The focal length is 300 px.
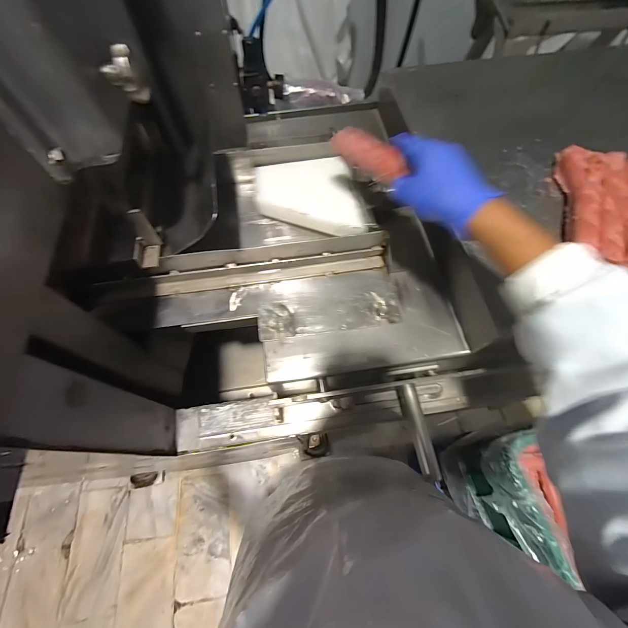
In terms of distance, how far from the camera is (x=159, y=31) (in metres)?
0.600

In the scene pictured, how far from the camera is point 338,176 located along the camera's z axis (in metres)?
0.536

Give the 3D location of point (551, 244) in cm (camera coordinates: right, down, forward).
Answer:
(21.5, -6.3, 27.3)

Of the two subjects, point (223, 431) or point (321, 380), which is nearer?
point (321, 380)

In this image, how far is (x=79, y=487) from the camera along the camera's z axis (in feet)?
3.868

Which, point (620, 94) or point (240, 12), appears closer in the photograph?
point (620, 94)

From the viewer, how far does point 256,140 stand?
0.675 metres

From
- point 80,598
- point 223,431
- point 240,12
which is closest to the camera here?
point 223,431

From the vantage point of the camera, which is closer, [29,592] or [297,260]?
[297,260]

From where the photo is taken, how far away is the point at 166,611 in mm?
1030

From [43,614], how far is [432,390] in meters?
1.516

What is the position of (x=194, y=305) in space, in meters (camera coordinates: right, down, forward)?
(-0.194, -0.014, 0.488)

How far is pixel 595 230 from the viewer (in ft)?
1.294

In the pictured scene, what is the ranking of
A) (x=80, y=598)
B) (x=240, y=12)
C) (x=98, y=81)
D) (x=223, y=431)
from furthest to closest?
1. (x=240, y=12)
2. (x=80, y=598)
3. (x=223, y=431)
4. (x=98, y=81)

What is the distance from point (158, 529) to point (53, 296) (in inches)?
47.70

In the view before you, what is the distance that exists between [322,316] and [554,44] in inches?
78.98

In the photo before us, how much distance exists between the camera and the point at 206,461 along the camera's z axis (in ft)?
3.998

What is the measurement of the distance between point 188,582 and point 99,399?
1.163 m

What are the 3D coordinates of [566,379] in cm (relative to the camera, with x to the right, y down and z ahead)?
(22.7, 5.9, 27.0)

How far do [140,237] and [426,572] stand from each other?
1.623ft

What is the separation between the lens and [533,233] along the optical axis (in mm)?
279

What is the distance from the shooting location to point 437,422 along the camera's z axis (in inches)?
54.40

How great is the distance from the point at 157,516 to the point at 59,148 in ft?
4.346
